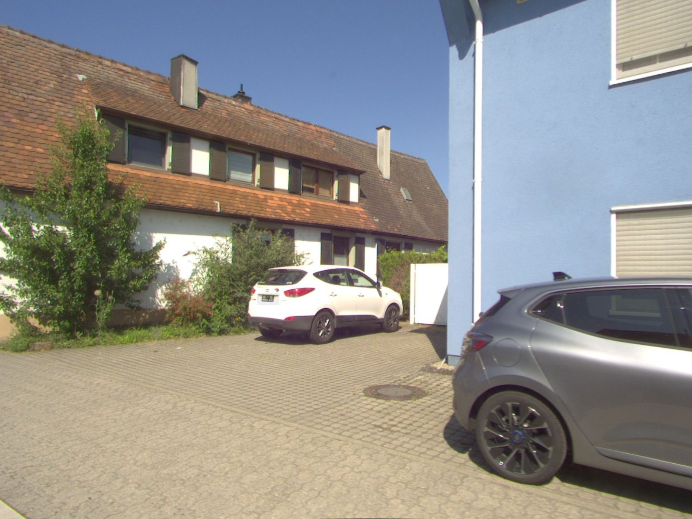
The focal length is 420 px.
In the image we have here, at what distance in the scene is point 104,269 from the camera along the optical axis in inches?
371

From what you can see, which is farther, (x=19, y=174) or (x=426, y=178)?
(x=426, y=178)

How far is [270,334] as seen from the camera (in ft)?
32.7

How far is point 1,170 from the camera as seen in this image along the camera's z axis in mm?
9349

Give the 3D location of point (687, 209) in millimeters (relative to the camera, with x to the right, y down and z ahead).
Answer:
(3943, -563, 4707)

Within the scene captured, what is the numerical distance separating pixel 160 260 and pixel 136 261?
49.2 inches

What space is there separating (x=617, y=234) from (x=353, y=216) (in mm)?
11495

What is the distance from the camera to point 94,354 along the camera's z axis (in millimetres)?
7810

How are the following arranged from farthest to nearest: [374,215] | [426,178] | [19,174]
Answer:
[426,178] > [374,215] > [19,174]

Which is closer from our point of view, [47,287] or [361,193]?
[47,287]

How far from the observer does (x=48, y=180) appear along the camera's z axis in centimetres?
977

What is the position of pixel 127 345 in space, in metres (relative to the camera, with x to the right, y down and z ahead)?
(-4.41, 1.68, 8.86)

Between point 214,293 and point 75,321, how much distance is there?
9.75 ft

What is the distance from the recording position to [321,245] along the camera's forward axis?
14.7 m

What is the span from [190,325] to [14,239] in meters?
3.93

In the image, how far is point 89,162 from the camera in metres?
9.63

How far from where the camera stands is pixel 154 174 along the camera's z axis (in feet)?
38.8

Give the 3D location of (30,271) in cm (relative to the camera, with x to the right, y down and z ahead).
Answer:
(-618, 23, 871)

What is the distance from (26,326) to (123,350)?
224 centimetres

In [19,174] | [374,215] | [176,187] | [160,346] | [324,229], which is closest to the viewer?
[160,346]

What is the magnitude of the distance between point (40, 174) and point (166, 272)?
3366 mm

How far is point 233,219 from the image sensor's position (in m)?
12.7
